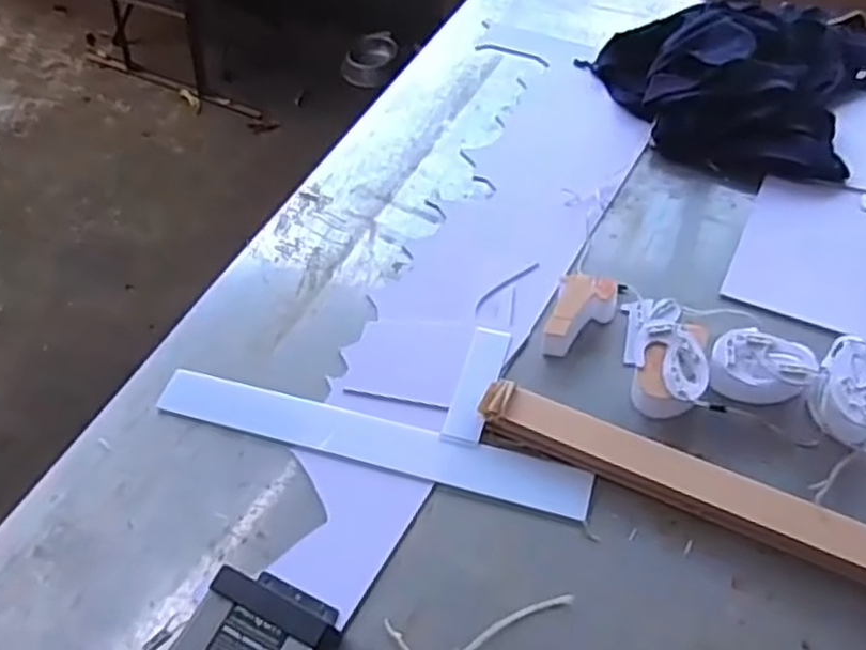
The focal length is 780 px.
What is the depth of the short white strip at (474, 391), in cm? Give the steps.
Edges: (494, 330), (458, 441)
Physical size ≈ 12.1 cm
Apparent size = √((494 − 458)² + (441 − 330)²) = 117 px
Distance = focal length × physical size ÷ apparent size = 780 × 12.1 ÷ 117 = 80.7 cm
